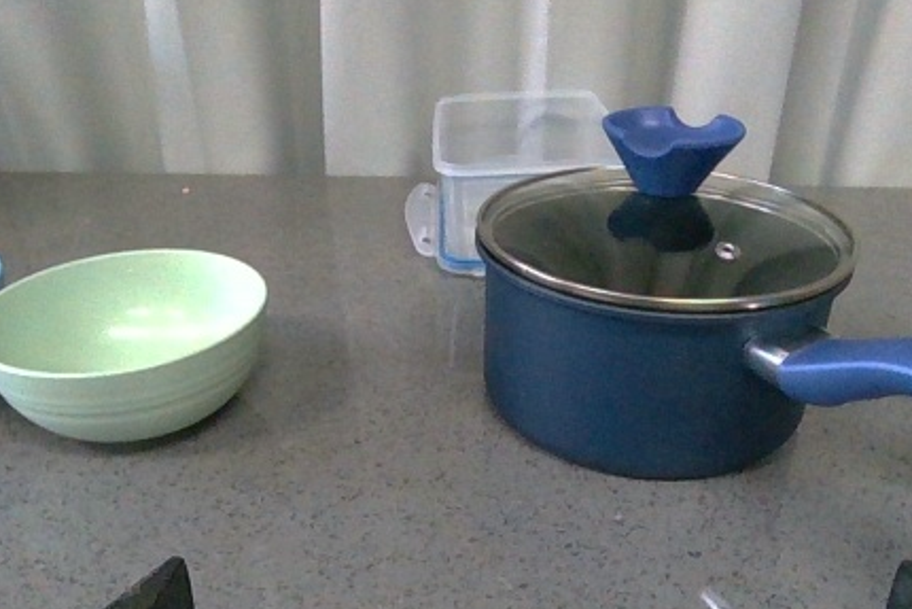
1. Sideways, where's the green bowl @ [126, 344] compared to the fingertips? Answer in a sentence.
Lining my fingers up with the green bowl @ [126, 344] takes a sideways move of 18.6 centimetres left.
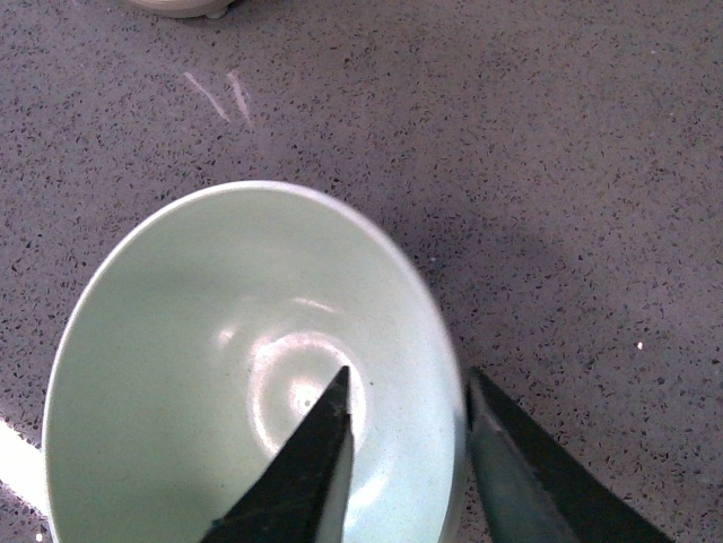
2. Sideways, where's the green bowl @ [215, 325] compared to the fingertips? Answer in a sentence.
Lining my fingers up with the green bowl @ [215, 325] takes a sideways move of 6.3 centimetres left.
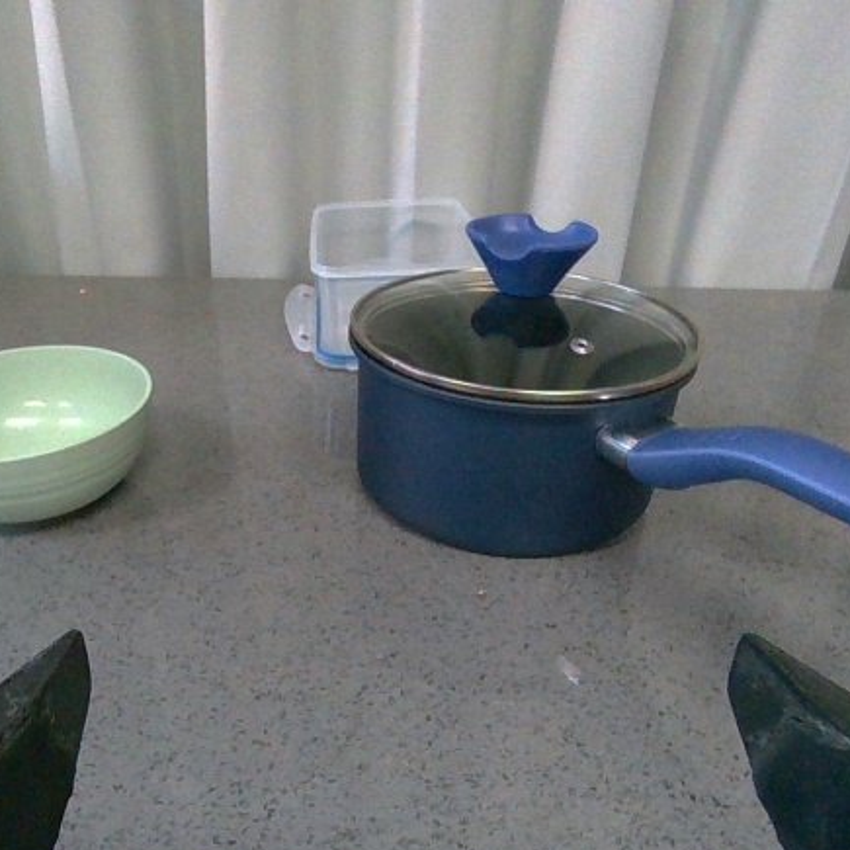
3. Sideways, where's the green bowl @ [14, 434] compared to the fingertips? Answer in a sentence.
Lining my fingers up with the green bowl @ [14, 434] takes a sideways move of 19.3 centimetres left.
